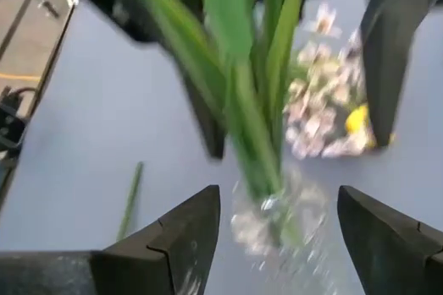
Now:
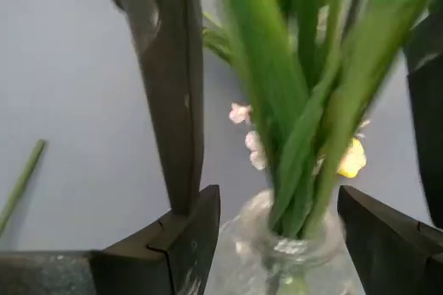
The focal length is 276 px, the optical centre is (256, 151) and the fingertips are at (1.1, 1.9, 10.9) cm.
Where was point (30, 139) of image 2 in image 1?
[132, 163]
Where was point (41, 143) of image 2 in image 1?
[139, 165]
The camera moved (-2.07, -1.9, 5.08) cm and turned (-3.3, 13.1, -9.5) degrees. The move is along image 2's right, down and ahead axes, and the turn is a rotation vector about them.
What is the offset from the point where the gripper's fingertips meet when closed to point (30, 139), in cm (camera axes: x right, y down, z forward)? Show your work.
In image 1: (132, 163)
Lens distortion: small, but the point shifts too little to triangulate reliably
Depth by eye ~ 23.2 cm
Right of the camera ~ -19.3 cm
Down from the camera ~ -1.1 cm
Offset = (right, down, depth) - fingertips = (-19.3, -1.1, 23.2) - (1.1, 1.9, 10.9) = (-20.4, -3.0, 12.3) cm
Would the fingertips close on that exact spot? no
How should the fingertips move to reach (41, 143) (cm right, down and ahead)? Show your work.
In image 1: (139, 165)
Lens distortion: small, but the point shifts too little to triangulate reliably
Depth by eye ~ 23.1 cm
Right of the camera ~ -18.3 cm
Down from the camera ~ -0.7 cm
Offset = (right, down, depth) - fingertips = (-18.3, -0.7, 23.1) - (1.1, 1.9, 10.9) = (-19.4, -2.6, 12.2) cm
Would the fingertips close on that exact spot? no
